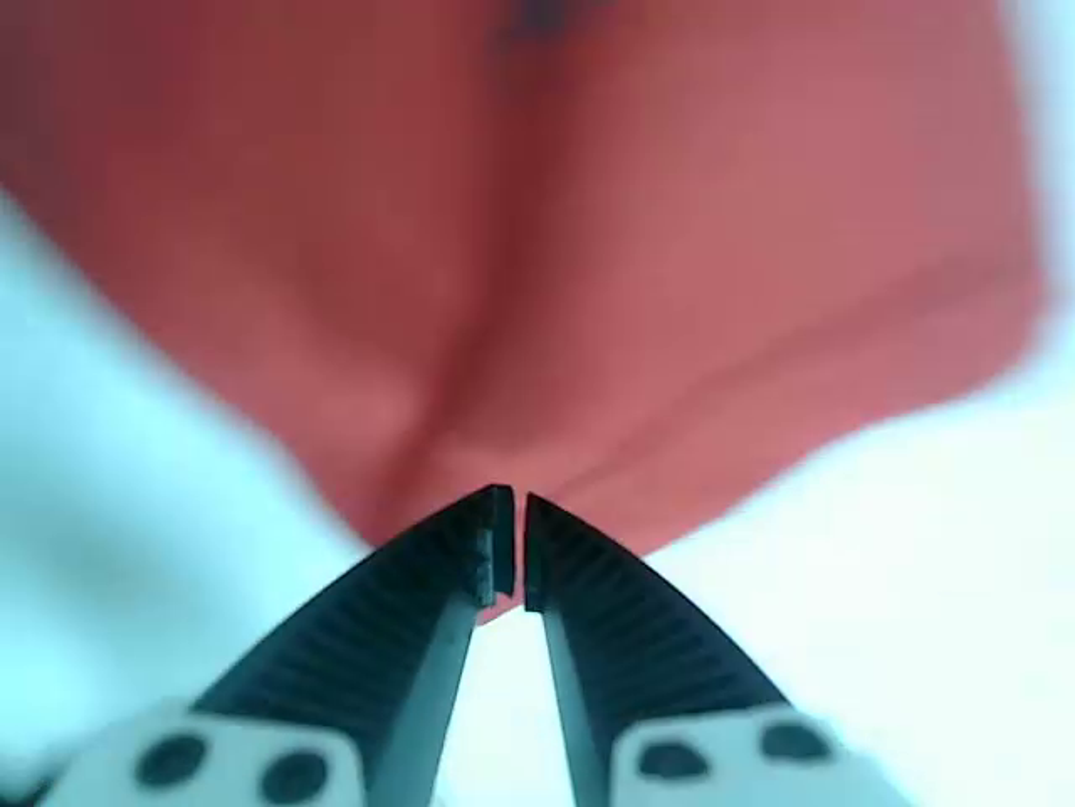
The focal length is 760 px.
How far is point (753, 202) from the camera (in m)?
0.152
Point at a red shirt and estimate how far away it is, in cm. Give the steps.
Position in the image: (555, 253)
Opposite edges: (88, 277), (1042, 277)
Size in the image = 1042 - 88 = 954 px
Real size ≈ 20.0 cm
Depth = focal length · real size / size in the image = 760 · 20.0 / 954 = 15.9 cm
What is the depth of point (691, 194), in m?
0.151
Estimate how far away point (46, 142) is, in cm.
15.0
